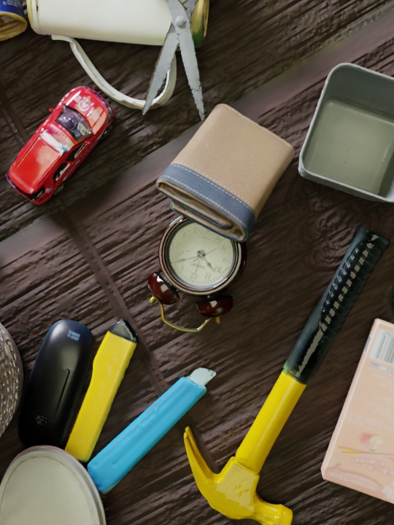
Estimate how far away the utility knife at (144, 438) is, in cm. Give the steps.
Edges: (93, 482), (207, 369)
Physical size across the line of sight ≈ 15.5 cm
Apparent size = √((207 − 93)² + (482 − 369)²) = 161 px
Focal length ≈ 670 px
Depth = focal length × physical size ÷ apparent size = 670 × 15.5 ÷ 161 = 64.5 cm
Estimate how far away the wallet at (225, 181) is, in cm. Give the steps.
Edges: (254, 121), (194, 221)
Physical size across the line of sight ≈ 10.2 cm
Apparent size = √((254 − 194)² + (221 − 121)²) = 117 px
Depth = focal length × physical size ÷ apparent size = 670 × 10.2 ÷ 117 = 58.4 cm
